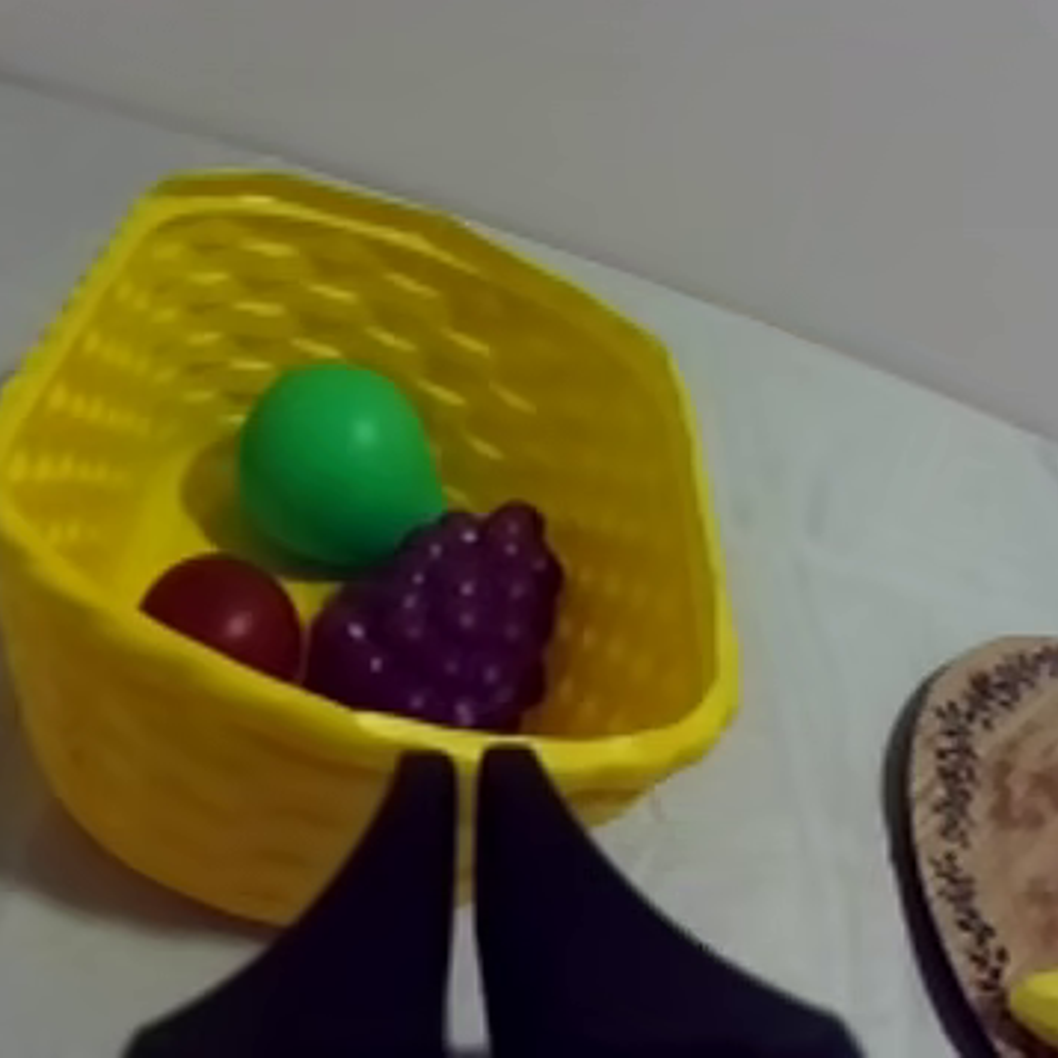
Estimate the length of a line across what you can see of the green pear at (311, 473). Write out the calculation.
True size ≈ 6.3 cm
Edge pixels: (242, 497), (424, 436)
Size in the image = √((424 − 242)² + (497 − 436)²) = 192 px
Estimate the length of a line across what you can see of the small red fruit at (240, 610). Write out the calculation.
True size ≈ 4.2 cm
Edge pixels: (165, 573), (300, 641)
Size in the image = √((300 − 165)² + (641 − 573)²) = 151 px
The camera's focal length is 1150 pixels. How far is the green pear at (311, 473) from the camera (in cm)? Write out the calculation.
Distance from the camera = focal length × true size / size in the image = 1150 × 6.3 / 192 = 37.7 cm
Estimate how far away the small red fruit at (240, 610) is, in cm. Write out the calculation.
Distance from the camera = focal length × true size / size in the image = 1150 × 4.2 / 151 = 32.0 cm
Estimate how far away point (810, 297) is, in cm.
65.5
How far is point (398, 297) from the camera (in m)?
0.400
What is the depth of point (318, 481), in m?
0.359
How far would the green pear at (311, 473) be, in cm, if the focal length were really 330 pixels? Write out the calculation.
Distance from the camera = focal length × true size / size in the image = 330 × 6.3 / 192 = 10.8 cm
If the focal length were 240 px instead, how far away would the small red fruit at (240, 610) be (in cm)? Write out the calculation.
Distance from the camera = focal length × true size / size in the image = 240 × 4.2 / 151 = 6.7 cm
